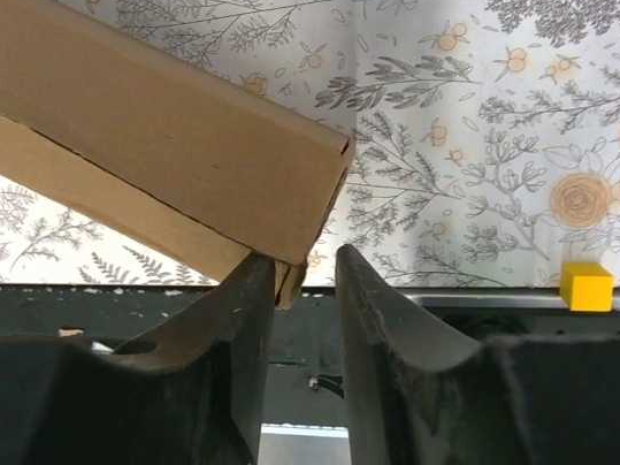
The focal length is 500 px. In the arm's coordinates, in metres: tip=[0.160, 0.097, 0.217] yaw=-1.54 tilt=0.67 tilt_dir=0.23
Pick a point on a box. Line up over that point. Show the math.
Box: pixel (90, 116)
Going straight down, the gripper lands at: (304, 255)
Error right in the image ≈ -0.064 m
Error up in the image ≈ 0.042 m
Image right, in the arm's axes = (cos(yaw), sin(yaw)) = (cos(-1.54), sin(-1.54)) = (0.031, -1.000)
Image up, in the arm's axes = (-sin(yaw), cos(yaw)) = (1.000, 0.031)
Move = error right · image right + error up · image up = -0.064 · (0.031, -1.000) + 0.042 · (1.000, 0.031) = (0.040, 0.065) m
New position = tip + move = (0.160, 0.097) + (0.040, 0.065) = (0.200, 0.162) m
Distance to move = √(0.040² + 0.065²) = 0.076 m
Already lined up (within 0.02 m)? 0.076 ≥ 0.02, so no
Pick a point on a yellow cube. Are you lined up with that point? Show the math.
Yellow cube: pixel (584, 277)
Going straight down, the gripper lands at: (304, 255)
Error right in the image ≈ 0.156 m
Error up in the image ≈ -0.079 m
Image right, in the arm's axes = (cos(yaw), sin(yaw)) = (cos(-1.54), sin(-1.54)) = (0.031, -1.000)
Image up, in the arm's axes = (-sin(yaw), cos(yaw)) = (1.000, 0.031)
Move = error right · image right + error up · image up = 0.156 · (0.031, -1.000) + (-0.079) · (1.000, 0.031) = (-0.074, -0.158) m
New position = tip + move = (0.160, 0.097) + (-0.074, -0.158) = (0.086, -0.061) m
Distance to move = √((-0.074)² + (-0.158)²) = 0.174 m
Lined up (within 0.02 m)? 0.174 ≥ 0.02, so no
